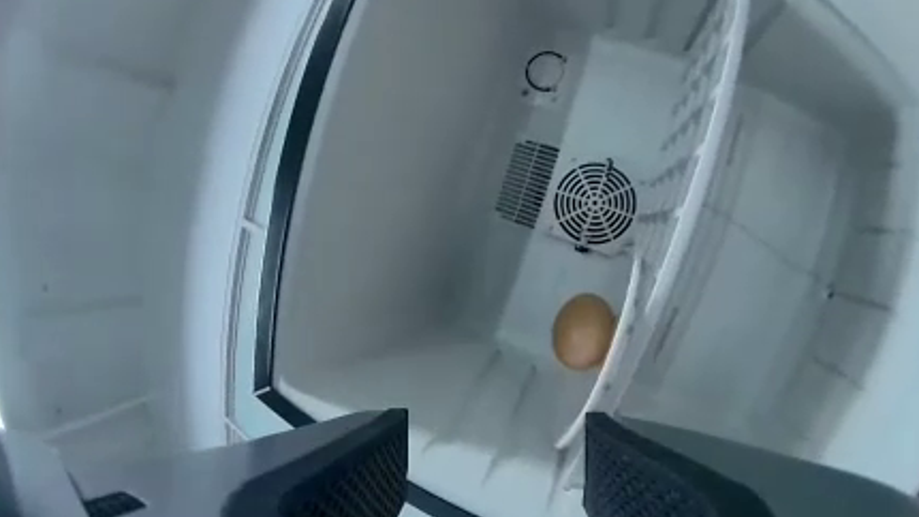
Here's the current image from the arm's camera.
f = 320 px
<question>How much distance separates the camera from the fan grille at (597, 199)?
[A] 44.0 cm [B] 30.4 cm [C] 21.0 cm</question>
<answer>B</answer>
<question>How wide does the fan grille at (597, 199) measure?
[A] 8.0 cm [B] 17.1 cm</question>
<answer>A</answer>
